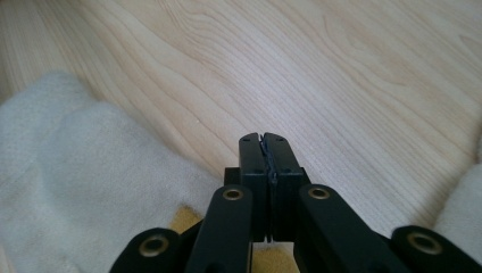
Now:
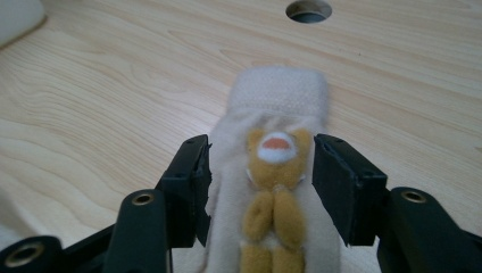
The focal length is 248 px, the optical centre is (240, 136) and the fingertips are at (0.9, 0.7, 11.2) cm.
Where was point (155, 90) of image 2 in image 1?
[358, 66]
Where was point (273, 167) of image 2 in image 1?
out of view
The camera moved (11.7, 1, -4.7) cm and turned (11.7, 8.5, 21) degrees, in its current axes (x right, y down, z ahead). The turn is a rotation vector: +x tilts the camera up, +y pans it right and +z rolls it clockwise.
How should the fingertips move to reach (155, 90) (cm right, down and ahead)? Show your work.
Match in image 1: (358, 66)
Lens distortion: small
Without the rotation = (358, 66) rotated by (-11.7, -8.5, -21) degrees = (291, 92)
Shift in x = 291 - 155 = 136 px
Pixels from centre = 291 - 240 = 51 px
Depth = (focal length · move right - pixels from centre · move ahead) / shift = (248 · 11.7 - 51 · (-4.7)) / 136 = (2901.6 - (-239.7)) / 136 = 3141.3 / 136 = 23.1 cm
Right of the camera = (x - centre x) · depth / focal length = (155 - 240) · 23.1 / 248 = -7.9 cm
Down from the camera = (y - centre y) · depth / focal length = (90 - 136) · 23.1 / 248 = -4.3 cm
Offset = (right, down, depth) - fingertips = (-7.9, -4.3, 23.1) - (0.9, 0.7, 11.2) = (-8.8, -5.0, 11.9) cm
Between the fingers? no
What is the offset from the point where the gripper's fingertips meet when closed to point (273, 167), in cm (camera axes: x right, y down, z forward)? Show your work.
Match in image 1: out of view, so can't triangulate
Depth by eye ≈ 14.1 cm
Right of the camera = (x - centre x) · depth / focal length = (273 - 240) · 14.1 / 248 = 1.9 cm
Down from the camera = (y - centre y) · depth / focal length = (167 - 136) · 14.1 / 248 = 1.8 cm
Offset = (right, down, depth) - fingertips = (1.9, 1.8, 14.1) - (0.9, 0.7, 11.2) = (1.0, 1.1, 2.9) cm
Between the fingers? no
